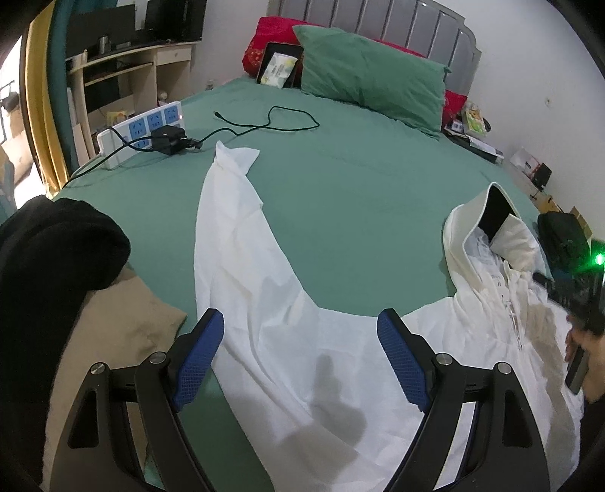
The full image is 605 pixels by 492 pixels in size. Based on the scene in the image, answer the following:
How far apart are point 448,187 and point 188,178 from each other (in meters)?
0.519

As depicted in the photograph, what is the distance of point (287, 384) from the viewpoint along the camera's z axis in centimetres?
13.8

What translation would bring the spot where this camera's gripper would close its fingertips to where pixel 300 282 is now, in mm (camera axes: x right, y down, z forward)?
(1, -3, 84)

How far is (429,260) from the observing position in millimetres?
265

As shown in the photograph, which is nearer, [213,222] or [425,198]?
[213,222]

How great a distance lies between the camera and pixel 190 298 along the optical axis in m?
0.183

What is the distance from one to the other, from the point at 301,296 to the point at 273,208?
0.130 m

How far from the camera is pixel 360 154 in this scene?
442mm

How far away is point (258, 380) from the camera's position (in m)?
0.136

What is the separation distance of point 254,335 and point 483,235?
1.286 feet

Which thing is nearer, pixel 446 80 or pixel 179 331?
pixel 179 331

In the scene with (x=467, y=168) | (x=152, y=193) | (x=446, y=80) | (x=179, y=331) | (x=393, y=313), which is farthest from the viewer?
(x=446, y=80)

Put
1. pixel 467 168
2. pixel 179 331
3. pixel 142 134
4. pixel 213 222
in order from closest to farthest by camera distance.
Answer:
pixel 179 331, pixel 213 222, pixel 142 134, pixel 467 168

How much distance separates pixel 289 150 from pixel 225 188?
189 millimetres

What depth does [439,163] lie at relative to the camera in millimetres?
541

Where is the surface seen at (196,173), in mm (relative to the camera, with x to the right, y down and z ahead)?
(-152, -109, 307)

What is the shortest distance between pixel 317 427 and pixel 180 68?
5.894 ft

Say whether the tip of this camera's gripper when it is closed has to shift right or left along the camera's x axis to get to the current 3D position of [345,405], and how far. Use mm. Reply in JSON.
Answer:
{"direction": "right", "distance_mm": 32}

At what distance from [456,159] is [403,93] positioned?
1.104 feet

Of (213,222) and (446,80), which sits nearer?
(213,222)

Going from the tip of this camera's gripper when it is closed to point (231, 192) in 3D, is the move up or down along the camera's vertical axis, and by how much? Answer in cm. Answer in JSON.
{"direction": "up", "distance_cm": 9.7}

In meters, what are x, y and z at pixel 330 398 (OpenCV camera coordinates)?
(0.021, 0.106, 0.139)

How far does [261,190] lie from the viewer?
0.300m

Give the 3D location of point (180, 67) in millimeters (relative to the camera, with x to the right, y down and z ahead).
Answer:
(-793, -1191, 1047)

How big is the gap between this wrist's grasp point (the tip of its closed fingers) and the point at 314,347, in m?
0.053

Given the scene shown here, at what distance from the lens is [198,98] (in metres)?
0.584

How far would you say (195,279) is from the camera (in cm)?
19.1
